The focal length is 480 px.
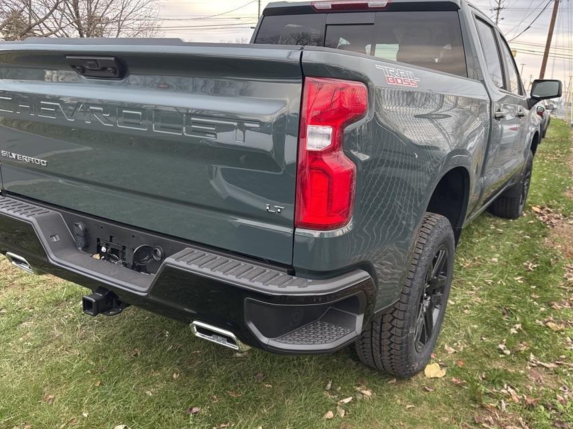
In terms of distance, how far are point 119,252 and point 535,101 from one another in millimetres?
4459

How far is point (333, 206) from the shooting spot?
1739 millimetres

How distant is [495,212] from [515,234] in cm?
70

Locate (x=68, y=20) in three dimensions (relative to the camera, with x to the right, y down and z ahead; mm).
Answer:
(-8404, -7496, 18886)

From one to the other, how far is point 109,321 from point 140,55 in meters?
2.05

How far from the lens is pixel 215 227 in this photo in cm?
197

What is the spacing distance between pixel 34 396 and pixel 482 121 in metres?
3.12

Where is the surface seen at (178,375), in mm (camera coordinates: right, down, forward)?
(-624, 932, 2773)

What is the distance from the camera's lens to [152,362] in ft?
9.45

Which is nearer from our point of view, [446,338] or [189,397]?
[189,397]

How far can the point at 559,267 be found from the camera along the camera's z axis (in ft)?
14.9

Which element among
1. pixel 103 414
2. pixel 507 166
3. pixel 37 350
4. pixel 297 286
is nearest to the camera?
pixel 297 286

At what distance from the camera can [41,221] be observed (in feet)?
7.83

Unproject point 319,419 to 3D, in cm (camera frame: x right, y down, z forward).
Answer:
(17, 107, 247)

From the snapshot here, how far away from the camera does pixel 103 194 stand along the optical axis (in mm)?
2288

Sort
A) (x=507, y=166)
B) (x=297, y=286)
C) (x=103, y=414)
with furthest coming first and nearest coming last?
(x=507, y=166) → (x=103, y=414) → (x=297, y=286)

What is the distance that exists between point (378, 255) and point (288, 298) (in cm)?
49

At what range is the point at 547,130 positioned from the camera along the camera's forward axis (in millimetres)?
23611

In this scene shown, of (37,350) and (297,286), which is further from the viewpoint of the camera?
(37,350)

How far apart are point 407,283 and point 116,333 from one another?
1.96 m

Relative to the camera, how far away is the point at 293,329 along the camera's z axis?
1904mm

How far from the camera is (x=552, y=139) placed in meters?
18.2

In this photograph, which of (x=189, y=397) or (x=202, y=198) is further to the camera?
(x=189, y=397)
